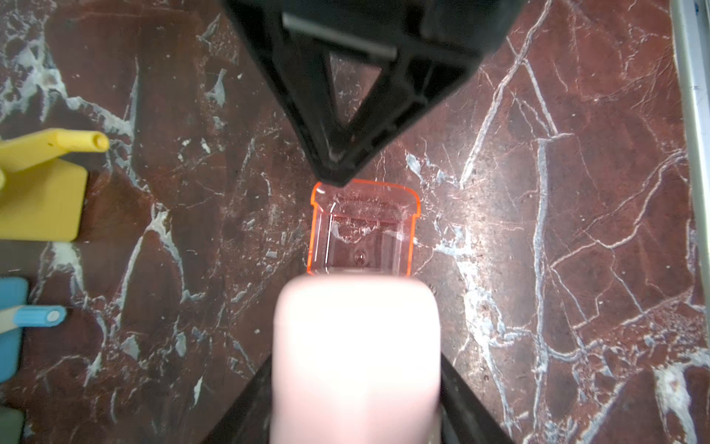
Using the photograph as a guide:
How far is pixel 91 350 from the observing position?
15.4cm

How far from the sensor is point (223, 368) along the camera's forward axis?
15.0cm

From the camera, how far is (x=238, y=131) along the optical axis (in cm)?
16.8

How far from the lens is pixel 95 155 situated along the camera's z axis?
17.0 cm

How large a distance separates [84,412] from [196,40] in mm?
237

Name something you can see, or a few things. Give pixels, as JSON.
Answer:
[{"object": "clear orange tray", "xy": [361, 230]}]

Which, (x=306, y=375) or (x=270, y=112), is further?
(x=270, y=112)

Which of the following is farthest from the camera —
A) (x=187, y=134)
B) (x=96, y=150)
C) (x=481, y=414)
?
(x=187, y=134)

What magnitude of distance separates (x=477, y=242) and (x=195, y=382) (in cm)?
18.9

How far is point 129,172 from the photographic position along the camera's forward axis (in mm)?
167

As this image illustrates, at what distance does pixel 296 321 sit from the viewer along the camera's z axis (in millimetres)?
75

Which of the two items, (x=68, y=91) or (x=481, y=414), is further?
(x=68, y=91)

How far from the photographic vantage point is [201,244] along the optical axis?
0.524 feet

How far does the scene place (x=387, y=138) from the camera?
0.305 feet

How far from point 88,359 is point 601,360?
12.11 inches

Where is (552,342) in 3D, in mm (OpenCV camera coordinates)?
(115, 67, 145)

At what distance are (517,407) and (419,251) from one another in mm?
99

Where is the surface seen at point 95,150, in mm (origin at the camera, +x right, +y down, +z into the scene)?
(-144, -36, 138)
